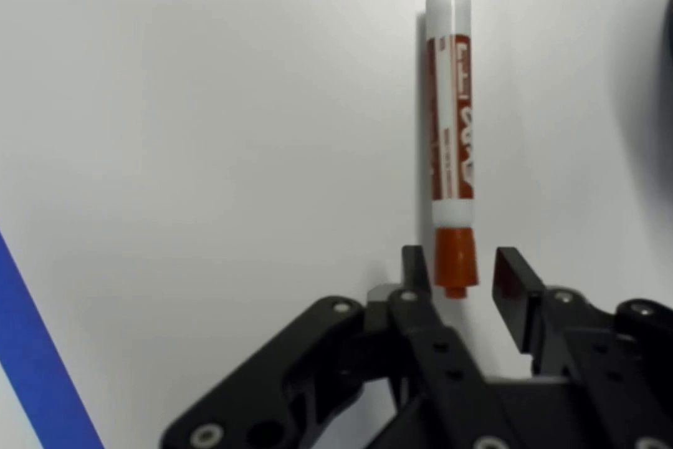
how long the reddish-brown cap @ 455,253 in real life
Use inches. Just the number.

1.1

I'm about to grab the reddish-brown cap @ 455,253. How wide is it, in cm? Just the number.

1.6

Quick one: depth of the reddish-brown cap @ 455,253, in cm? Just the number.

17.8

